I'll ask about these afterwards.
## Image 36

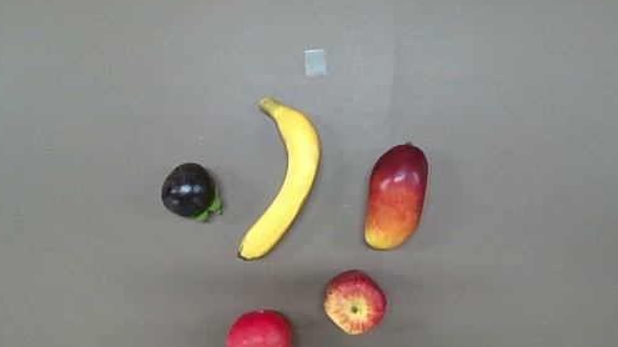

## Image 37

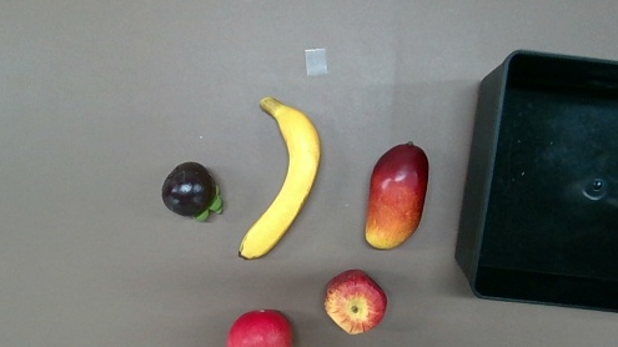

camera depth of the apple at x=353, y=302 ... 0.532 metres
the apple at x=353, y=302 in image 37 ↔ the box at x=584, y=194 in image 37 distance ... 0.300 metres
